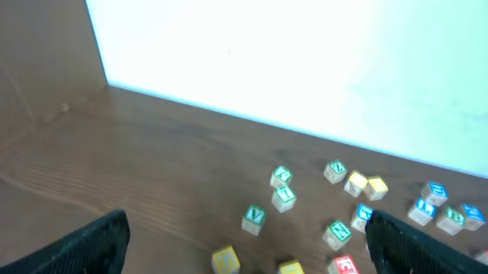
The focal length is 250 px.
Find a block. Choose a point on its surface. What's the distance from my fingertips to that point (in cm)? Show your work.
Where the fingertips would meet: pixel (243, 224), depth ~ 9.5 cm
Block: pixel (224, 253), depth ~ 34.5 cm
Ahead = object depth - fingertip depth = 34.5 - 9.5 = 25.0 cm
Right of the fingertips ~ -2.9 cm
Down from the fingertips ~ 12.9 cm
Total distance = sqrt(ahead**2 + right**2 + down**2) = sqrt(25.0**2 + (-2.9)**2 + 12.9**2) = 28.3 cm
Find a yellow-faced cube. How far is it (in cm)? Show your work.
Position in the image: (377, 187)
Opposite edges: (368, 179), (381, 198)
Span in the image = sqrt((381 - 368)**2 + (198 - 179)**2) = 23 px
Actual span ~ 4.3 cm
Distance = focal length * actual span / span in the image = 250 * 4.3 / 23 = 46.7 cm
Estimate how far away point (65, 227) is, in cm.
37.6
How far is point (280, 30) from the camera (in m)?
0.498
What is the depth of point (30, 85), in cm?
49.6
